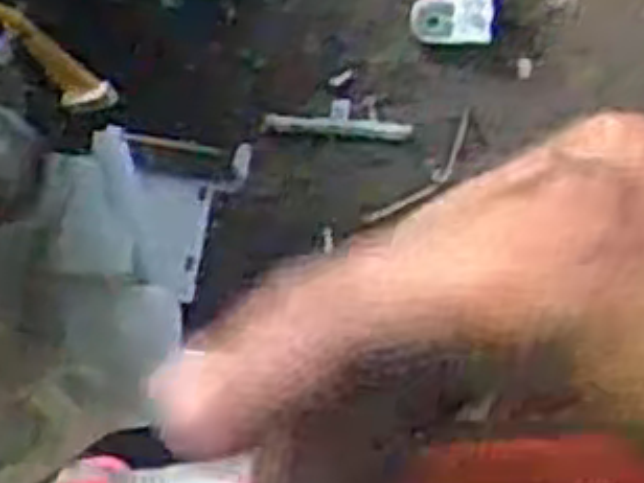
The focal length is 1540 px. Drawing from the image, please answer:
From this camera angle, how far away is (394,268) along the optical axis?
0.149 metres

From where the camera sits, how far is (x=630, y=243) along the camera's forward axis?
143mm

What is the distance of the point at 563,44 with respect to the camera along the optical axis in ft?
1.951

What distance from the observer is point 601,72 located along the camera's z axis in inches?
23.54

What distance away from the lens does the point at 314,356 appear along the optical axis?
15.1cm

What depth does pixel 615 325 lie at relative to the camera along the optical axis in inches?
5.65
